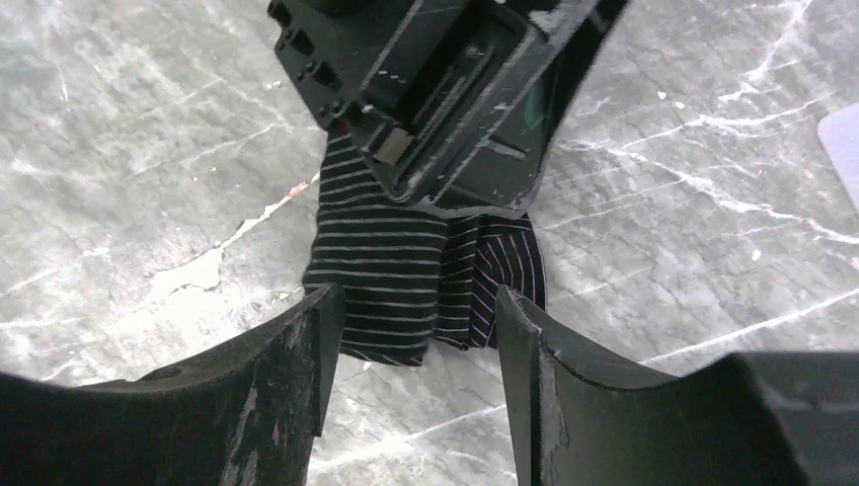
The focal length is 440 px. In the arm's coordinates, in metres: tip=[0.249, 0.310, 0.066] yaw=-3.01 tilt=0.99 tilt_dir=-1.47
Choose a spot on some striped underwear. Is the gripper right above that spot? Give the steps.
Striped underwear: at (418, 265)
Going straight down, the gripper lands at: (420, 295)
Error right in the picture ≈ 0.000 m
Error up in the picture ≈ 0.012 m
Picture right, in the arm's axes = (cos(yaw), sin(yaw)) = (cos(-3.01), sin(-3.01)) = (-0.991, -0.131)
Picture up, in the arm's axes = (-sin(yaw), cos(yaw)) = (0.131, -0.991)
Move = error right × picture right + error up × picture up = 0.000 × (-0.991, -0.131) + 0.012 × (0.131, -0.991) = (0.002, -0.012) m
Target = tip + move = (0.249, 0.310) + (0.002, -0.012) = (0.251, 0.298) m
Length of the move = √(0.002² + (-0.012)²) = 0.012 m
Lined up (within 0.02 m)? 0.012 < 0.02, so yes
